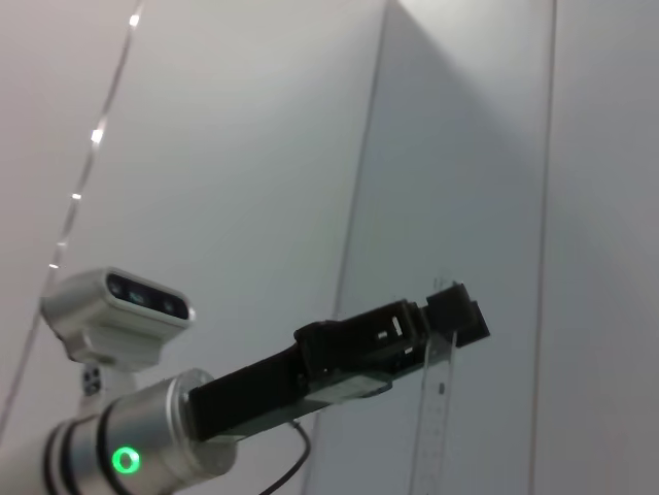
camera range gap the spot at pixel column 507, row 155 over the spot at pixel column 634, row 407 (cm): 23.6
